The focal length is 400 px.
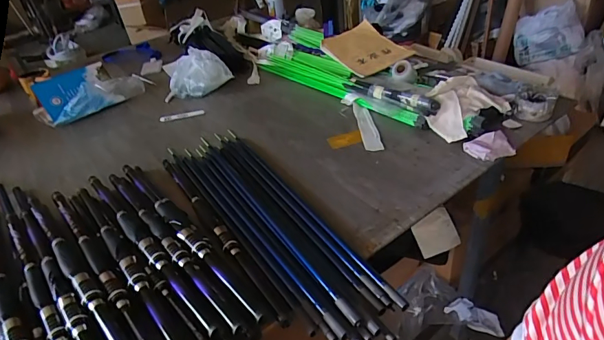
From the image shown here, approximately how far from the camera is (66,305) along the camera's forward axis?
56.2 cm

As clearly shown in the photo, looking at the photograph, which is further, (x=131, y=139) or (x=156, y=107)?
(x=156, y=107)

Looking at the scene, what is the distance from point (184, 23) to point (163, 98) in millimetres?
513

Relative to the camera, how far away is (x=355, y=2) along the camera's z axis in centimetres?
139.3

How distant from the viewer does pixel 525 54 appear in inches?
95.06

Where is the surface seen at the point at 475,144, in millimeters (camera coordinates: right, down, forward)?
(365, -54, 831)

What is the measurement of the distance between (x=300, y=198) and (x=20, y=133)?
100.5cm

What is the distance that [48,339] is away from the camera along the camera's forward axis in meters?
0.546

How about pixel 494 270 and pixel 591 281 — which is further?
pixel 494 270

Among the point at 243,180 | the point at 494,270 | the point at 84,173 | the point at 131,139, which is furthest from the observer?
the point at 494,270

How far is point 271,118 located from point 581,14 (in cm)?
229.4

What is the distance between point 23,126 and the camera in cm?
122.3

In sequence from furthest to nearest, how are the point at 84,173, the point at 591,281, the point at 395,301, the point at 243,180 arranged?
the point at 84,173 → the point at 243,180 → the point at 395,301 → the point at 591,281

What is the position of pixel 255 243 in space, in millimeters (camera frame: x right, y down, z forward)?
(-79, 124, 671)

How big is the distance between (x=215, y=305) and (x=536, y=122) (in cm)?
79.8

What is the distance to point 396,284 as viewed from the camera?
1.237 metres

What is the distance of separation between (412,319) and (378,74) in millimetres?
725

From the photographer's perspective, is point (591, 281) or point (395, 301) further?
point (395, 301)

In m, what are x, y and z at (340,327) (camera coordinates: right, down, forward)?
(0.050, 0.203, 0.511)

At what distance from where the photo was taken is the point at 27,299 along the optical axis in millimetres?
603

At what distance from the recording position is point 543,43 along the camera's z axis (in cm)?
238.1

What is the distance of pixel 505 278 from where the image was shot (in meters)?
1.466

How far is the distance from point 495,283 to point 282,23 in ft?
4.008
